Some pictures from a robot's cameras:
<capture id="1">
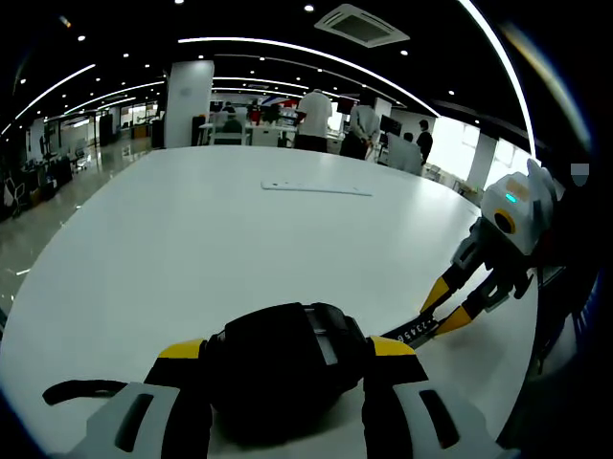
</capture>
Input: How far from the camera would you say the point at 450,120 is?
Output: 3.804 m
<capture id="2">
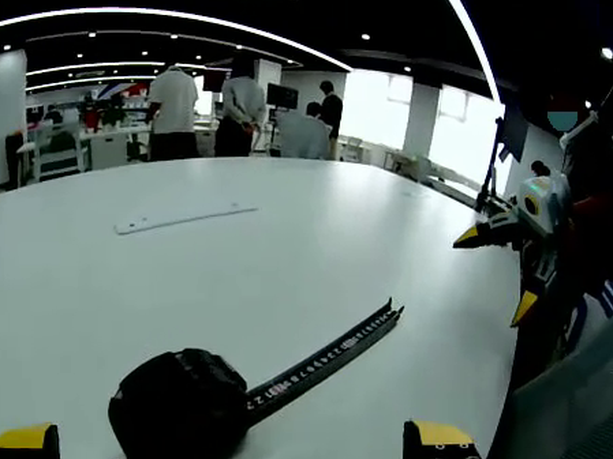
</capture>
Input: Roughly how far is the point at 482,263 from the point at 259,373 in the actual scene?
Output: 0.661 m
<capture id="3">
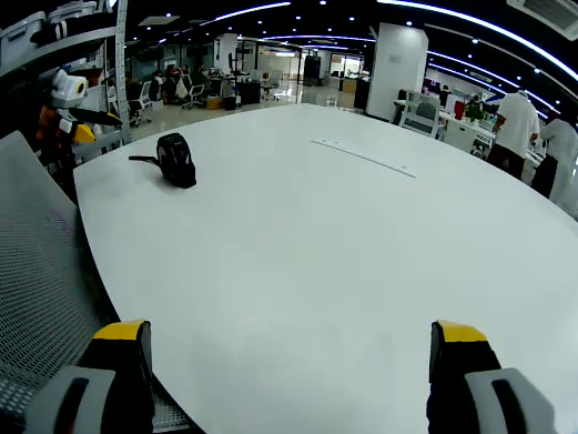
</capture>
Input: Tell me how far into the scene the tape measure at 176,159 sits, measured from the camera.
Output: 0.363 m
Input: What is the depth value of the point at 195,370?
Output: 0.156 m
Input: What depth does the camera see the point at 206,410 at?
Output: 0.128 m
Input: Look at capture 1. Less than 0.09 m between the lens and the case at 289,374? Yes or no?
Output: yes
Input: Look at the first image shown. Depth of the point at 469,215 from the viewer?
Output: 0.711 m
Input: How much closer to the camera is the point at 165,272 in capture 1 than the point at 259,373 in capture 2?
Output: 0.039 m
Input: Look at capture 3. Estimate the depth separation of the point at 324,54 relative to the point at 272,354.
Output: 5.062 m
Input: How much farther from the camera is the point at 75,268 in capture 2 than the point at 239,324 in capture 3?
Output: 0.093 m
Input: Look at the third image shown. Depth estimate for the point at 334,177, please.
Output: 0.461 m
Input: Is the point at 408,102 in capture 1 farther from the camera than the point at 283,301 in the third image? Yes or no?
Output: yes
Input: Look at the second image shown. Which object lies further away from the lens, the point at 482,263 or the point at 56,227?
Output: the point at 482,263
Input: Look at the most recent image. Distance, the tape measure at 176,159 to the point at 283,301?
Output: 0.296 m
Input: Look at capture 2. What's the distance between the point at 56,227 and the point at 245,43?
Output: 5.981 m
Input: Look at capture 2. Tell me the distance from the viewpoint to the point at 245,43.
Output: 4.940 m
